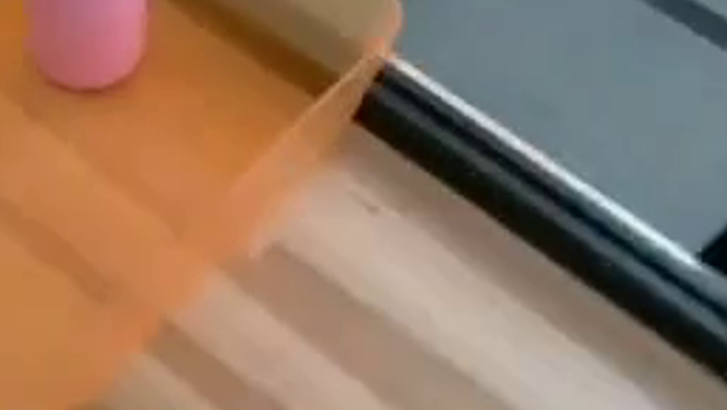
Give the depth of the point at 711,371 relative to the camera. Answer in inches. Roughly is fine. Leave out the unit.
15
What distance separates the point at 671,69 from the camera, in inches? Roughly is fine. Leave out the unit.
69
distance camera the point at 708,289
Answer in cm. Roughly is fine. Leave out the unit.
38
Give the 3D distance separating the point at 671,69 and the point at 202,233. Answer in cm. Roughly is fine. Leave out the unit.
158
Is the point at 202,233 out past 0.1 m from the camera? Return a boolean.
True
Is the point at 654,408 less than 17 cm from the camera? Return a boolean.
False
